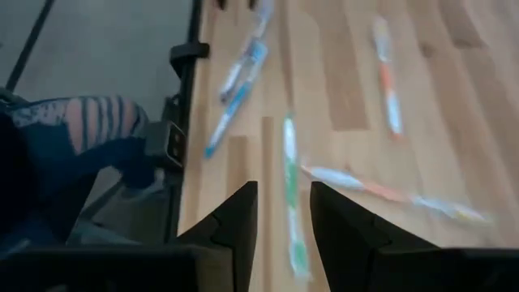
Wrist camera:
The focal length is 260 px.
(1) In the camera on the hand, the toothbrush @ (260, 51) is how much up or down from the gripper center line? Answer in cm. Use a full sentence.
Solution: Measured in the wrist cam image, the toothbrush @ (260, 51)'s vertical distance from the end effector's aim line is 5.1 centimetres up.
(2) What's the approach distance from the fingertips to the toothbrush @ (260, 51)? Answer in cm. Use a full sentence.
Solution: The gripper's remaining advance to be level with the toothbrush @ (260, 51) is 31.8 centimetres.
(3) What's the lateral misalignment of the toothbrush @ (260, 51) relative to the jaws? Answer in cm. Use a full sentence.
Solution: The lateral shift required before the jaws line up with the toothbrush @ (260, 51) is 1.0 centimetres to the left.
